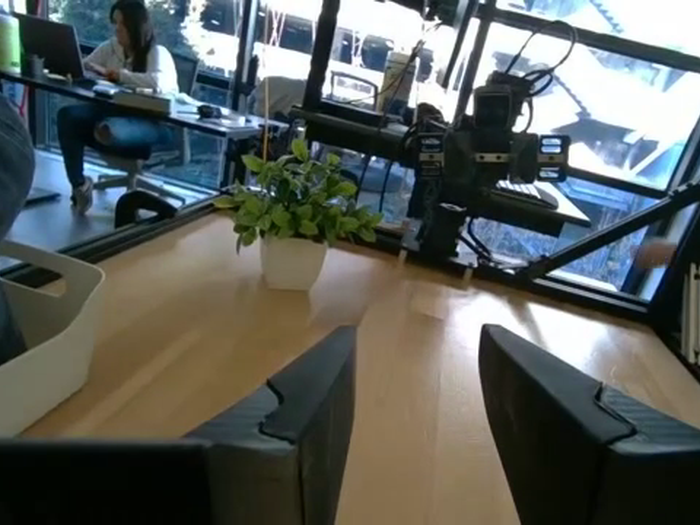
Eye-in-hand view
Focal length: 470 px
how far away is the seated person at (126, 73) from the camera in this shot
Report lengths in metres. No need to be exact. Looks like 2.8 meters.
Check: the surface at (241, 118) nearer than 4 meters to camera? Answer yes or no. yes
Report the depth value at the surface at (670, 101). Report lengths in metres. No need to be exact. 2.9 meters.
Tell me how far into the scene the surface at (231, 130) sits, measured from the camera. Report lengths in metres. No need to be exact. Roughly 2.1 meters.
How far off is the surface at (490, 490) from the seated person at (126, 73) in metres? No need to be exact. Estimated: 3.1 meters.
How far back from the lens is the surface at (600, 82) in metres? No need to be exact. Roughly 2.9 meters.
